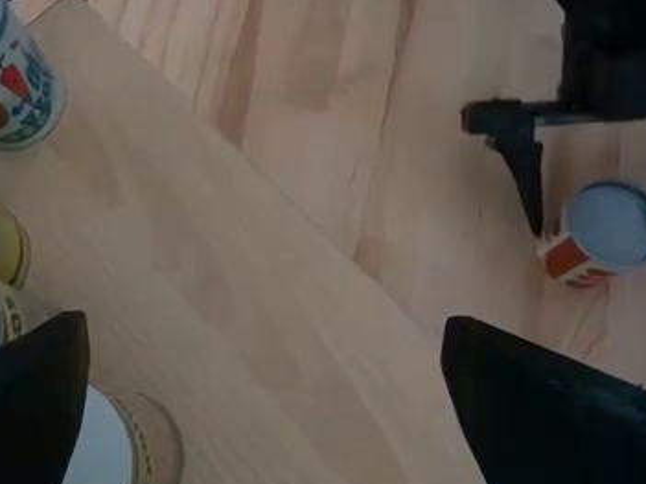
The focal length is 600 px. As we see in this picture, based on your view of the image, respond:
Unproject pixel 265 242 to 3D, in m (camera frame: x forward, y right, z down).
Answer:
(0.322, -0.032, 0.000)

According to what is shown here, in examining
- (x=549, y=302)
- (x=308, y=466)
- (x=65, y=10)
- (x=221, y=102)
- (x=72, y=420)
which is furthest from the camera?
(x=221, y=102)

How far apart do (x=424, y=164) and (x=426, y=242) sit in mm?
65

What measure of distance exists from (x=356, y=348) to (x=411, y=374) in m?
0.029

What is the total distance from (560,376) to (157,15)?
535mm

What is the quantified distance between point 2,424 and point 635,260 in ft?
1.439

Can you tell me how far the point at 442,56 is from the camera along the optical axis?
0.530 m

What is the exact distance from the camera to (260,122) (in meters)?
0.505

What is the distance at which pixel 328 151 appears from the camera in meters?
0.499

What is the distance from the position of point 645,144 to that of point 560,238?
0.137m

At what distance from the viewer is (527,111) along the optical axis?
0.419m

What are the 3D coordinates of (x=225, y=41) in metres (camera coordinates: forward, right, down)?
(0.528, -0.088, -0.180)

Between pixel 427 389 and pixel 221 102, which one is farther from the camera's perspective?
pixel 221 102

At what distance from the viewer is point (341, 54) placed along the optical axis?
0.528 m

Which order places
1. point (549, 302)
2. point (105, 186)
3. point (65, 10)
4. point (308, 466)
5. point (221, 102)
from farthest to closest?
point (221, 102) → point (549, 302) → point (65, 10) → point (105, 186) → point (308, 466)

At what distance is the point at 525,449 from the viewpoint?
0.295 ft

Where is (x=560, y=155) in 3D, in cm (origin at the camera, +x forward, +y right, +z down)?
(50.7, 18.4, -6.9)

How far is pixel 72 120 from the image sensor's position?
1.108 feet

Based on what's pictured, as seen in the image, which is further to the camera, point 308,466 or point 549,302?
point 549,302

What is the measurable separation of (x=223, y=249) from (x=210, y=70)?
0.257 m

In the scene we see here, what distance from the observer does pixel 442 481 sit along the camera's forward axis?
0.291 m

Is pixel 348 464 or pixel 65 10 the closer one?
pixel 348 464

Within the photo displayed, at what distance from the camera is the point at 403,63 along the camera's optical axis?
1.728 feet
